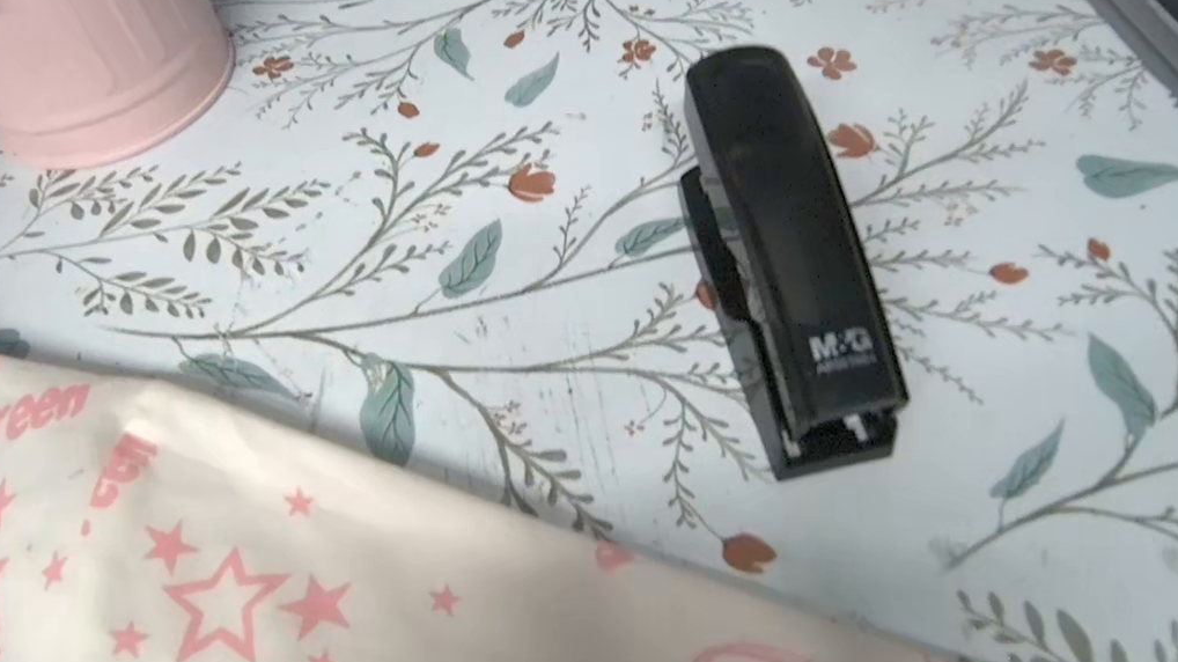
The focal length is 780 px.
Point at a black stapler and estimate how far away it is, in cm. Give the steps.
Location: (793, 258)
Edge pixels: (713, 52), (847, 466)
Size in pixels = sqrt((847 - 713)^2 + (466 - 52)^2) = 435 px
True size: about 10.8 cm
Distance from the camera = focal length * true size / size in pixels = 780 * 10.8 / 435 = 19.4 cm
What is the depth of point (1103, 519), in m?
0.183
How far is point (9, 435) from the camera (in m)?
0.200
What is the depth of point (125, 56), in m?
0.263
